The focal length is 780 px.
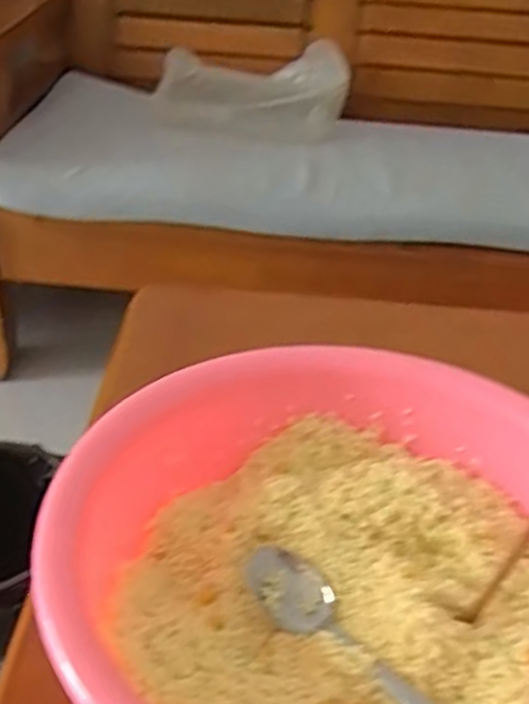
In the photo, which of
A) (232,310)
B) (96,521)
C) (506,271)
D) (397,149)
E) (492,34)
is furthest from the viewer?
(492,34)

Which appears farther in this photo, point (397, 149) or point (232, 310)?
point (397, 149)

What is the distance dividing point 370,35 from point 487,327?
37.21 inches

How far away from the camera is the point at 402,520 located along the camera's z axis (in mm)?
504

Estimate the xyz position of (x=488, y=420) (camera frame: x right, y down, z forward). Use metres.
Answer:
(0.158, 0.049, 0.550)

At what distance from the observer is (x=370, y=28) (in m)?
1.574

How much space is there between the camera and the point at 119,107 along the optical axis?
55.70 inches

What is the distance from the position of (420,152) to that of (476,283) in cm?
31.4

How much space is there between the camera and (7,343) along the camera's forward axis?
4.804 feet

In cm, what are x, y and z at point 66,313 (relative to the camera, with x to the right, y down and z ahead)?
(-38.6, -7.4, 152.6)

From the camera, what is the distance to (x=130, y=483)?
50.6 centimetres

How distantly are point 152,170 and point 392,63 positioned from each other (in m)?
0.609

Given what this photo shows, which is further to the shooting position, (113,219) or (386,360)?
(113,219)

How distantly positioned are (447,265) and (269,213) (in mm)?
285

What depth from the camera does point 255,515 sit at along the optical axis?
0.500 m

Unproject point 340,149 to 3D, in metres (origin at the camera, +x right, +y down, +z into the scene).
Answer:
(0.137, -0.362, 1.435)

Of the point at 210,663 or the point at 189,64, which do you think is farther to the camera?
the point at 189,64

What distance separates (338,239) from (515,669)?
34.84 inches

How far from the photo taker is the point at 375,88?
1.606 metres

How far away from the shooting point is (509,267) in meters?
1.196

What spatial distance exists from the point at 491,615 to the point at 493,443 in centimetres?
14.1

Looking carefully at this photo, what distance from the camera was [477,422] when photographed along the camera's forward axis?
0.554m

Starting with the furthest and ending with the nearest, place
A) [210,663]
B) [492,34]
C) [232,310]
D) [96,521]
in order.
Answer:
1. [492,34]
2. [232,310]
3. [96,521]
4. [210,663]
